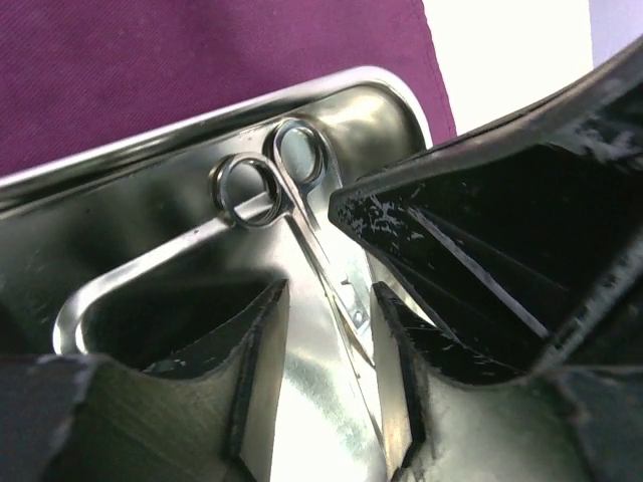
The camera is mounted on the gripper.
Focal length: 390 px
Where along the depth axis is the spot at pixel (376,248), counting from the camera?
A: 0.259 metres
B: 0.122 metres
B: 0.122 metres
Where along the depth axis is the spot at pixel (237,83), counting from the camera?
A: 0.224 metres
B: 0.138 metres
B: 0.138 metres
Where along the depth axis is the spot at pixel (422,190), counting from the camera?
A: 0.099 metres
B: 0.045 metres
A: 0.099 metres
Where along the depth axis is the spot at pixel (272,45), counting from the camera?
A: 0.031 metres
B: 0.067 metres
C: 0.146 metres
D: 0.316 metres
C: 0.146 metres
